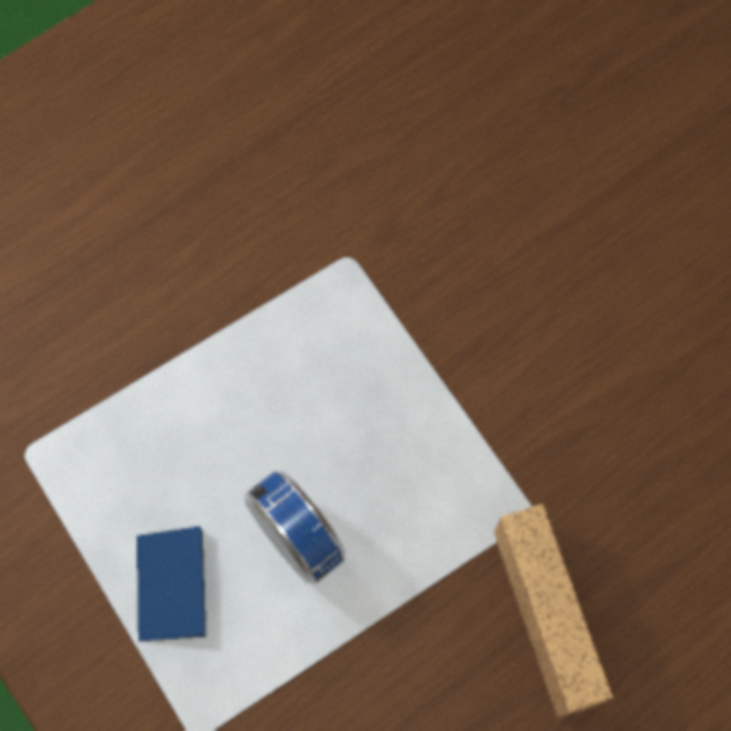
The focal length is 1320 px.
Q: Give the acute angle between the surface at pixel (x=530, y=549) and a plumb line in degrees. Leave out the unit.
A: 90
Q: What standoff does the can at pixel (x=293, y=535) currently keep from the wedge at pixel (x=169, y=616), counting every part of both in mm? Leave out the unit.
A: 39
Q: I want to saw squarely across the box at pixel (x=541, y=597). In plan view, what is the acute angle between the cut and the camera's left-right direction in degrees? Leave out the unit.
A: 18
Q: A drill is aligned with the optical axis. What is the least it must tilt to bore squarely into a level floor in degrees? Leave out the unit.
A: 19
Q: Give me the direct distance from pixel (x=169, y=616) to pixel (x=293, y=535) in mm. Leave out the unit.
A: 129
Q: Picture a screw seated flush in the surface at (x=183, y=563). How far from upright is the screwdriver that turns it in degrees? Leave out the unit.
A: 19
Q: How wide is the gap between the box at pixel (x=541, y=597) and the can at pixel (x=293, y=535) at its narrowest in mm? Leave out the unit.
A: 116
